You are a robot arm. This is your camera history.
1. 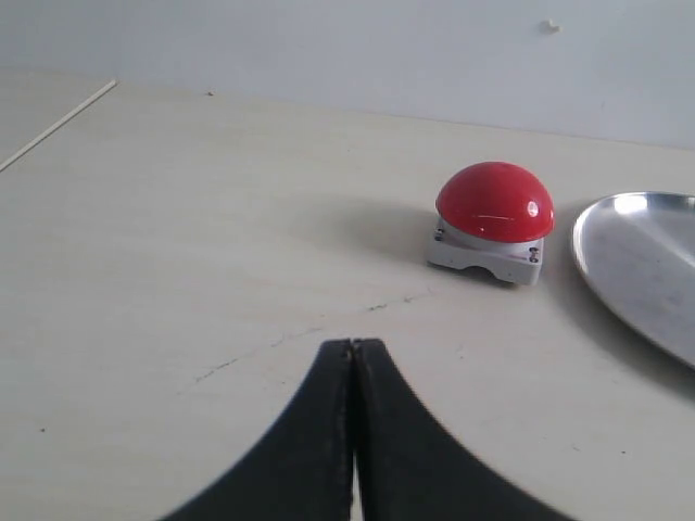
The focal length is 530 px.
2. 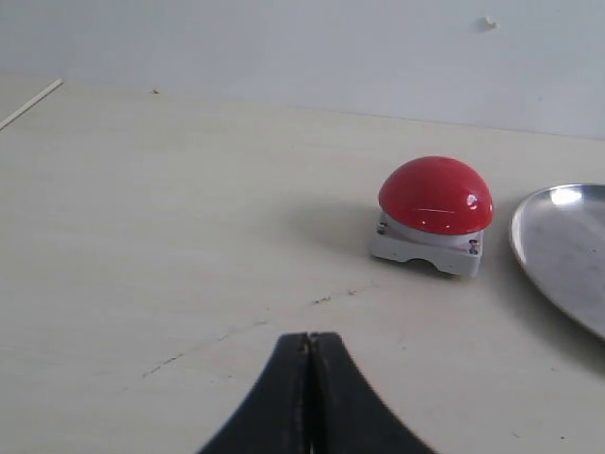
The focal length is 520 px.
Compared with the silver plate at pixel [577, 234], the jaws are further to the left in the image.
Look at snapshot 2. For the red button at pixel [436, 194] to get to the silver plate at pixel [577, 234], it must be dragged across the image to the right.
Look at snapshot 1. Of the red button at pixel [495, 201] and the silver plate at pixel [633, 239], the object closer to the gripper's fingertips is the red button.
